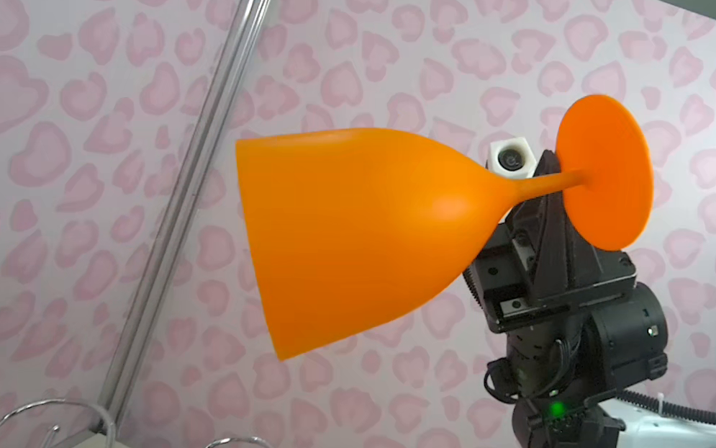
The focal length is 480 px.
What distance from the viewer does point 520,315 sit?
0.301 m

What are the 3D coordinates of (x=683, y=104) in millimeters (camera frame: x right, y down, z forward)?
(525, -180, 682)

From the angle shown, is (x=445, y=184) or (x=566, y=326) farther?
(x=566, y=326)

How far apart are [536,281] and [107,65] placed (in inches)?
23.89

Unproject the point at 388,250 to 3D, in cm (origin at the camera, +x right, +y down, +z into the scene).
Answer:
(1.3, 0.9, 18.3)

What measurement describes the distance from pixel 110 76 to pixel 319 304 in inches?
24.06

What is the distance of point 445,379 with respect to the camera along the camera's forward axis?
2.601 feet

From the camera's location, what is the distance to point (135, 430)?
3.055 ft

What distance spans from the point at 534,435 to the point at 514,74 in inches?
22.27

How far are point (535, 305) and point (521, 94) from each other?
0.552 metres

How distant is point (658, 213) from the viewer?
2.279 ft

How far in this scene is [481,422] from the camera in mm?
776

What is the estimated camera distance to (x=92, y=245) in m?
0.765

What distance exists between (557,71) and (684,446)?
567 mm

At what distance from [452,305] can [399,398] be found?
16.8 cm

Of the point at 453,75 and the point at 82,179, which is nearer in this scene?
the point at 82,179

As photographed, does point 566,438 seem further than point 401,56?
No

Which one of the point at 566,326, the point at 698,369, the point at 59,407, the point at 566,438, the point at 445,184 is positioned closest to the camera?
the point at 445,184

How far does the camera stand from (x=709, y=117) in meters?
0.670

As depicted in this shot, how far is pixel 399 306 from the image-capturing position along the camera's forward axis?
7.66 inches

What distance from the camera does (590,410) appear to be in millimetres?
350

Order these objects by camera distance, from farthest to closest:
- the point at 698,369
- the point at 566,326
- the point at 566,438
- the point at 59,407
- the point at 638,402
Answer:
1. the point at 59,407
2. the point at 698,369
3. the point at 638,402
4. the point at 566,438
5. the point at 566,326

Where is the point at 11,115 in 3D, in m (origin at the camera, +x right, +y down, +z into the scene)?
(-0.352, -0.109, 0.596)
